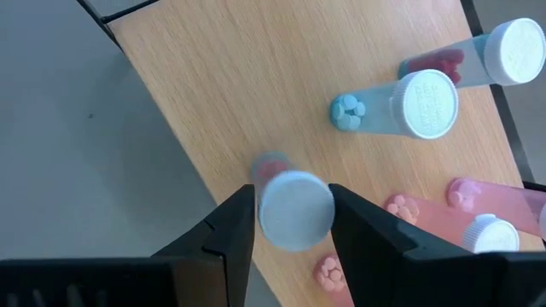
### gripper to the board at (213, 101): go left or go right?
left

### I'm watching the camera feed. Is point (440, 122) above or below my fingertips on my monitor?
above

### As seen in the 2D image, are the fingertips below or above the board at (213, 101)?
below

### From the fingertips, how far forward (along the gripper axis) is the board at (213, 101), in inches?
1.9 inches

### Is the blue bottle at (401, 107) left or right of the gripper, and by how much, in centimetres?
right: 3.7 centimetres

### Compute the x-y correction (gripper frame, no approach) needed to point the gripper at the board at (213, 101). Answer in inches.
left: 1.6 inches; up: 1.2 inches

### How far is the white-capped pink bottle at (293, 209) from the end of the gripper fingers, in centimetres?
2.1 centimetres

